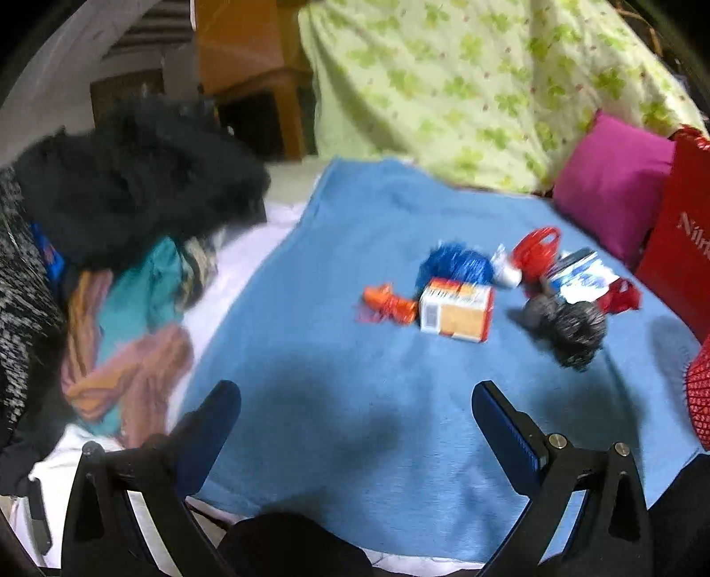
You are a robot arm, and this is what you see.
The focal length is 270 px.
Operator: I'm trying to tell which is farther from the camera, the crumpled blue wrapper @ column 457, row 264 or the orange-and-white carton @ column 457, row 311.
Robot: The crumpled blue wrapper
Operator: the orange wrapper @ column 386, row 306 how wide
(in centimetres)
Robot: 3.7 cm
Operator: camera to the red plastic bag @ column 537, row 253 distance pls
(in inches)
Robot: 12.0 in
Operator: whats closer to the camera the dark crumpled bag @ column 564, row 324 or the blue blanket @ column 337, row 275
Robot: The dark crumpled bag
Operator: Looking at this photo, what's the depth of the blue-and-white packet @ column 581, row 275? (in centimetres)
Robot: 26.4 cm
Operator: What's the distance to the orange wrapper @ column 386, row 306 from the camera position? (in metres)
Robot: 0.335 m
